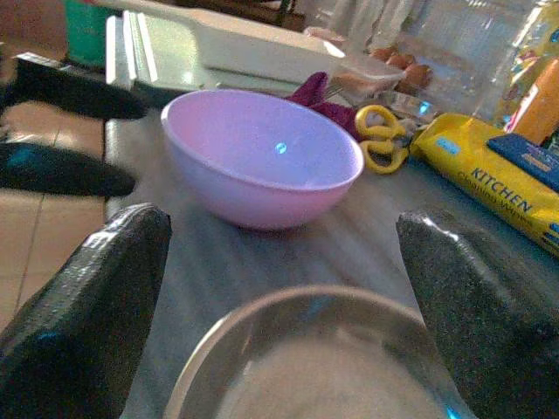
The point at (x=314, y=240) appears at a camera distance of 25.1 cm.
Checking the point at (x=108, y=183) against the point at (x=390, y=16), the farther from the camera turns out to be the point at (x=390, y=16).
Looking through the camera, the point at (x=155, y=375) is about 14.9 cm away.
